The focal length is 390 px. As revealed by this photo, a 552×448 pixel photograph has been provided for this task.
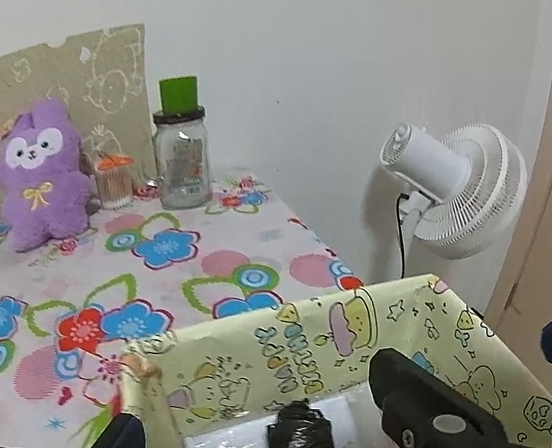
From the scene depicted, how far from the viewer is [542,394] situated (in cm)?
14.8

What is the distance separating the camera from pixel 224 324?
0.195m

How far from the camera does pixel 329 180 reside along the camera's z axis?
81.3 centimetres

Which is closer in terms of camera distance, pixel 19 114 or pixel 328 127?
pixel 19 114

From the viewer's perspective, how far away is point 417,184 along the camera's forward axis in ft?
2.281

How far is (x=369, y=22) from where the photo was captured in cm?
68.2

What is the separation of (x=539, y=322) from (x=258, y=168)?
1.020 m

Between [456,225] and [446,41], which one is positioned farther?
[446,41]

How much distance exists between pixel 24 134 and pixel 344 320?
528 mm

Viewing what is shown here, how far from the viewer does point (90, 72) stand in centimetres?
54.2

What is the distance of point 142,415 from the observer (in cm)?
14.8

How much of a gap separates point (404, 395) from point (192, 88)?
0.494m

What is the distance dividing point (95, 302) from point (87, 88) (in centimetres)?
37.9

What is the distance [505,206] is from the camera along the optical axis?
595 mm

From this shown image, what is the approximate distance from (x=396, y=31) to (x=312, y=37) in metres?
0.191

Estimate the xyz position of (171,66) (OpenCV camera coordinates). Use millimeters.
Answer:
(-171, -272, 594)

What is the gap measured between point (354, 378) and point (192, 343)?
0.118 meters

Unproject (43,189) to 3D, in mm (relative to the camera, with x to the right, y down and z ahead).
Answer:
(-317, -64, 465)

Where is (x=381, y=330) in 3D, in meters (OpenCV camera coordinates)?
(0.067, 0.066, 0.233)

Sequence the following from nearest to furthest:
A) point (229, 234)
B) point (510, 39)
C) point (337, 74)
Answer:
point (229, 234) < point (337, 74) < point (510, 39)

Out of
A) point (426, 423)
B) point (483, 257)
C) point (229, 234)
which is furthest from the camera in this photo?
point (483, 257)

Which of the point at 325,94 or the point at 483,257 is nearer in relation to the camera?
the point at 325,94

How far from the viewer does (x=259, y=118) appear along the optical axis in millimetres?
697
